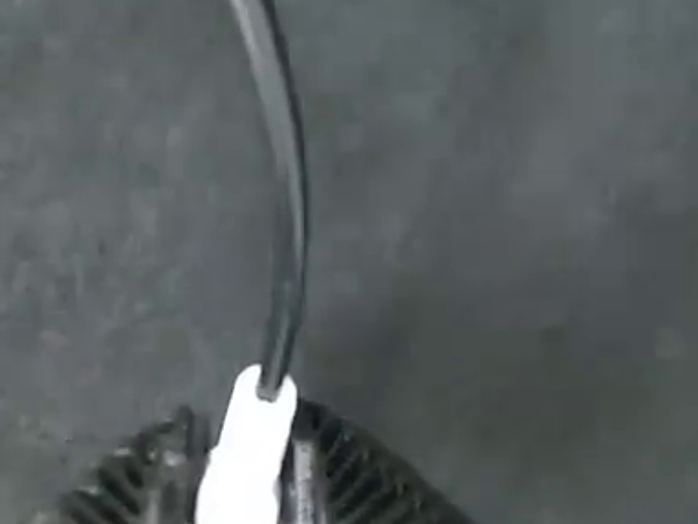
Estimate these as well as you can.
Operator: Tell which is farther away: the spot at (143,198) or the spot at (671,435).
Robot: The spot at (671,435).
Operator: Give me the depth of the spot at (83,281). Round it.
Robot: 13 cm.
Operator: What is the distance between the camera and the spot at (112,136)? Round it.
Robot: 13 cm.
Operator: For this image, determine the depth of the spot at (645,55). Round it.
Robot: 13 cm.
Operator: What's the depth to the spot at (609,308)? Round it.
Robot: 15 cm.
